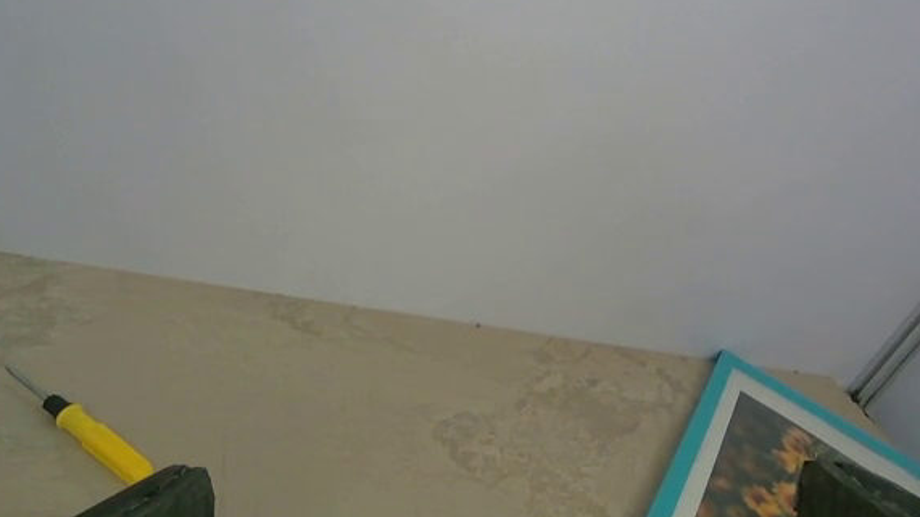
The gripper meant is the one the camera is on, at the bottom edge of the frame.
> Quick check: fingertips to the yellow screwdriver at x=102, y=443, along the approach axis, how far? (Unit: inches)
10 inches
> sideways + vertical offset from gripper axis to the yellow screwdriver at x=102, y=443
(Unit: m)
0.28 meters to the left / 0.22 meters down
